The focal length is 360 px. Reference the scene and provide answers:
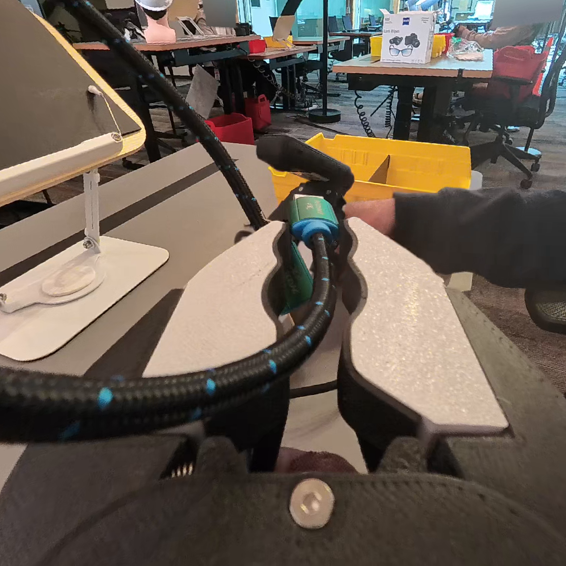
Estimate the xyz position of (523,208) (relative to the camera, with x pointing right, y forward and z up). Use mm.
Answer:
(238, 330, 74)

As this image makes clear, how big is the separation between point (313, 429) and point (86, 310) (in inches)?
12.42

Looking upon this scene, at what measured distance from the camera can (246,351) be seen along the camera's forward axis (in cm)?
7.8

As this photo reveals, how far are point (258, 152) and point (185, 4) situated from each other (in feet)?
9.310

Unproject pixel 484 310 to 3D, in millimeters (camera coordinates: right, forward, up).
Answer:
(812, 1388, -106)

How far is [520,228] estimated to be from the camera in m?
0.332

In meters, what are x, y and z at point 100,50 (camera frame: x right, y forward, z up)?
(-1.220, 2.422, 1.578)

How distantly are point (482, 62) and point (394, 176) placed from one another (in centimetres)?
163.1

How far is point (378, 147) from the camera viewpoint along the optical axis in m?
0.644

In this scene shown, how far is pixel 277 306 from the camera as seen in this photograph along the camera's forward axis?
0.347 ft

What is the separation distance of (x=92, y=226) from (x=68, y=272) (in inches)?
2.83

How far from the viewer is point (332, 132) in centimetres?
349.1

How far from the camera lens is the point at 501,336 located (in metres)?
0.077

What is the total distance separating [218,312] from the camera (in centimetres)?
8.8

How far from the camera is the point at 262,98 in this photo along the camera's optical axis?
11.735 ft

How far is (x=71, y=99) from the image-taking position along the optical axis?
452 mm

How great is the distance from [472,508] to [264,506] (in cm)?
2.8

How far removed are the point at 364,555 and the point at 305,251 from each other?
259 mm
